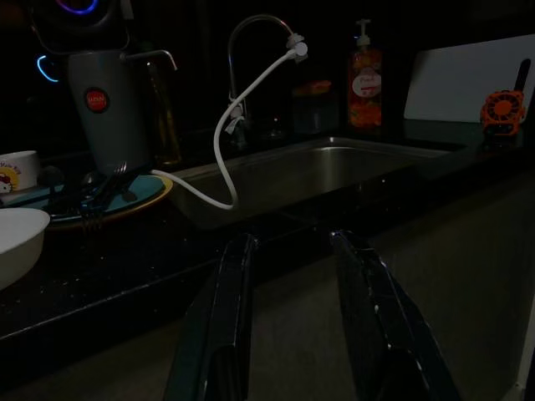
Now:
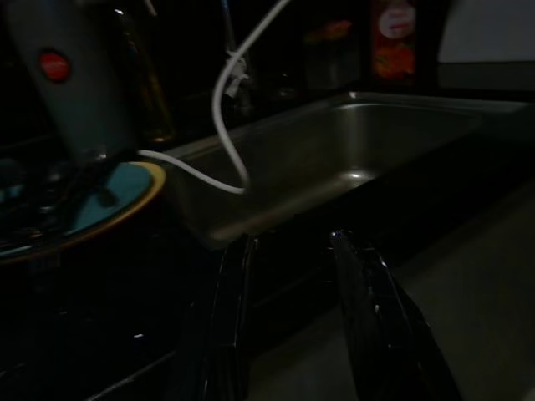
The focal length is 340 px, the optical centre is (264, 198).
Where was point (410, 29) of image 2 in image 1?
[377, 91]
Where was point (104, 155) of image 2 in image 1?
[124, 169]
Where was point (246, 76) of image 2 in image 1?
[242, 118]
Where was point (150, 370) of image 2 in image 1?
[160, 279]
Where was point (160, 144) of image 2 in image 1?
[168, 167]
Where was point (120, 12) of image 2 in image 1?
[149, 64]
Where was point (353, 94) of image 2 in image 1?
[331, 139]
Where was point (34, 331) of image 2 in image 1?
[84, 263]
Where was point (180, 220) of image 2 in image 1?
[182, 213]
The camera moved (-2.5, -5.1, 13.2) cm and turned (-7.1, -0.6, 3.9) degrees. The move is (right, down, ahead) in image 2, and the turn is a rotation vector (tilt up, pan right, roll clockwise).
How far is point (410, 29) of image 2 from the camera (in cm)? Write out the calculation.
Match in image 1: (377, 91)
Lens distortion: small
With the camera's turn undone = (377, 91) rotated by (7.1, 0.6, -3.9) degrees = (377, 34)
Disparity in x = 377 − 410 = -33 px
Pixels from centre = 377 − 264 = 113 px
Depth = (focal length × move right − pixels from centre × move ahead) ÷ disparity = (340 × (-2.5) − 113 × 13.2) ÷ (-33) = (-850 − 1491.6) ÷ (-33) = -2341.6 ÷ (-33) = 71.0 cm
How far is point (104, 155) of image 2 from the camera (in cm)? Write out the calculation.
Match in image 1: (124, 169)
Lens distortion: small
With the camera's turn undone = (124, 169) rotated by (7.1, 0.6, -3.9) degrees = (123, 136)
Disparity in x = 123 − 104 = 19 px
Pixels from centre = 123 − 264 = -141 px
Depth = (focal length × move right − pixels from centre × move ahead) ÷ disparity = (340 × (-2.5) − (-141) × 13.2) ÷ 19 = (-850 − (-1861.2)) ÷ 19 = 1011.2 ÷ 19 = 53.2 cm
